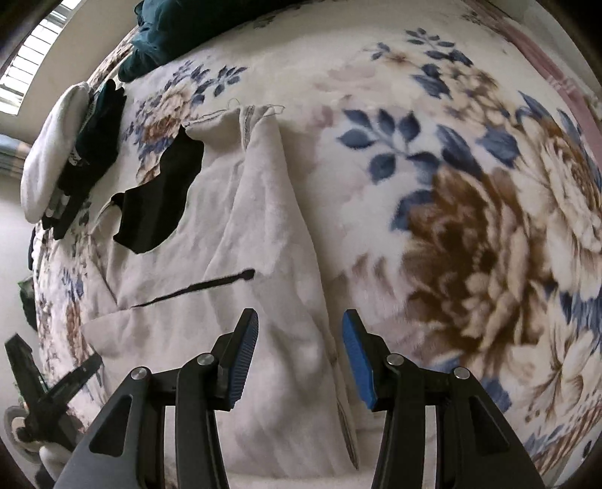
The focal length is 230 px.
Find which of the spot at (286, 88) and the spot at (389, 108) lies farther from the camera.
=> The spot at (286, 88)
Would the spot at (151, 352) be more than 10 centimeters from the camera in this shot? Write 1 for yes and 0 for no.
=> 1
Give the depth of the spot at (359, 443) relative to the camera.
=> Approximately 12.0 centimeters
